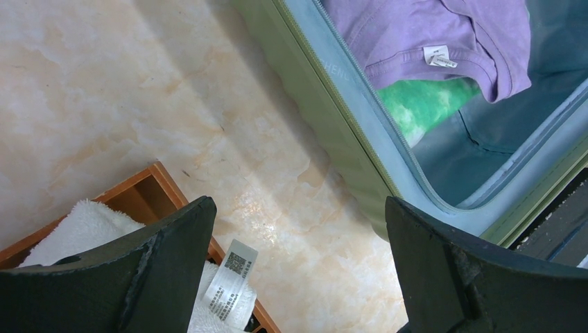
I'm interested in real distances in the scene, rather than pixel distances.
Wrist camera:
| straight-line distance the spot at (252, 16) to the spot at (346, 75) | 97 mm |
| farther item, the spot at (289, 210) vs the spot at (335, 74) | the spot at (289, 210) |
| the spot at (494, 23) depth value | 325 mm |
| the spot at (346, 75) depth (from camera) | 229 mm |
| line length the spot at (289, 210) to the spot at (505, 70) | 277 mm |
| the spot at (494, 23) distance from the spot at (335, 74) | 229 mm |
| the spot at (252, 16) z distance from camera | 251 mm |
